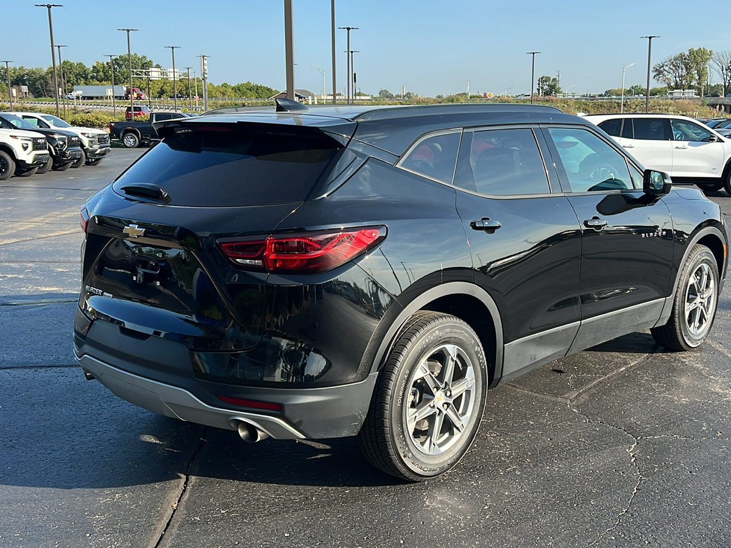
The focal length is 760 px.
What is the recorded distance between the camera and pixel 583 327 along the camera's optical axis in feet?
14.3

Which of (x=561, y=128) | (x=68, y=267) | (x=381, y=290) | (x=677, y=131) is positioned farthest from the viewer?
(x=677, y=131)

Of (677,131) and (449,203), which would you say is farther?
(677,131)

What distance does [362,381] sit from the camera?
10.4 ft

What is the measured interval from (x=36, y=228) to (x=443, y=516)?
10.3 meters

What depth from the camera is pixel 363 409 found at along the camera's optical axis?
323 centimetres

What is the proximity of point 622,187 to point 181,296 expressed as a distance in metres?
2.95

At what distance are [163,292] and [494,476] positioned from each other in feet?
5.78

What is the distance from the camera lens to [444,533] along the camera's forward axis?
310 centimetres

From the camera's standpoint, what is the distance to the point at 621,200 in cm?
460

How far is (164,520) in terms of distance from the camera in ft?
10.6

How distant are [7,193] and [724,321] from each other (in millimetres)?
15956

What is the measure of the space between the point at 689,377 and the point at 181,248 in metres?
3.52

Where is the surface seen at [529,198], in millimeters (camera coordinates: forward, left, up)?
(4020, -882, 404)

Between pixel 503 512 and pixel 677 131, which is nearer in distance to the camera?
pixel 503 512

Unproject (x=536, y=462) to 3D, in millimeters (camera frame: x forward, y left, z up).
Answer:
(3733, -856, -941)

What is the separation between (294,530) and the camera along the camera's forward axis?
10.4 ft

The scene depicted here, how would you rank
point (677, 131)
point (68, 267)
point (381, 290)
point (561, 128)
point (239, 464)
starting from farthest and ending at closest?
point (677, 131), point (68, 267), point (561, 128), point (239, 464), point (381, 290)

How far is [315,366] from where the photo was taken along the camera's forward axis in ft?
10.1

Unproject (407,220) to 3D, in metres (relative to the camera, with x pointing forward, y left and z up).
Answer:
(3.32, -0.18, 0.23)

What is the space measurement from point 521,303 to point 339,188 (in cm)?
123

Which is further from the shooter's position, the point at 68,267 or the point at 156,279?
the point at 68,267

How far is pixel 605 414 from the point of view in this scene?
14.2ft
